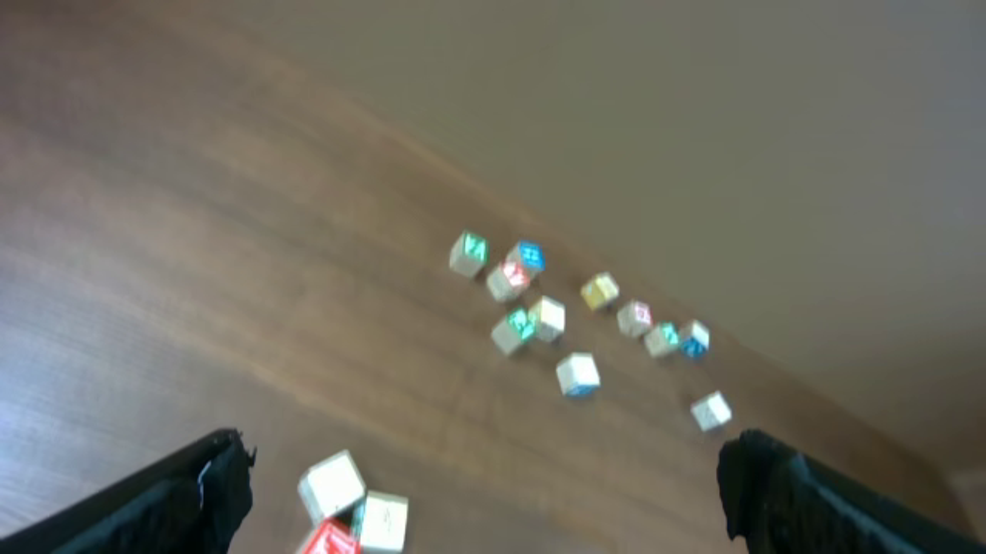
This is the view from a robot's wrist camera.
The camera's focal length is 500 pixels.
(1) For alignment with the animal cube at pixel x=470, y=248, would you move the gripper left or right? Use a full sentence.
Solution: The lateral correction needed for the animal cube at pixel x=470, y=248 is to the left.
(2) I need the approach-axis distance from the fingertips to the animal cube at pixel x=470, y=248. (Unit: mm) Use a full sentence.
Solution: Projected onto the approach axis, the distance from the fingertips to the animal cube at pixel x=470, y=248 comes to 414 mm.
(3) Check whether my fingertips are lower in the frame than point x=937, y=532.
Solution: No.
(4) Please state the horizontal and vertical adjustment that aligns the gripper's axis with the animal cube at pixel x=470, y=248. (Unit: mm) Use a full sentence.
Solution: The in-plane displacement from the gripper axis to the animal cube at pixel x=470, y=248 amounts to 24 mm to the left and 130 mm down.
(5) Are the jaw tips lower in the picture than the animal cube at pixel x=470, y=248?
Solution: Yes.
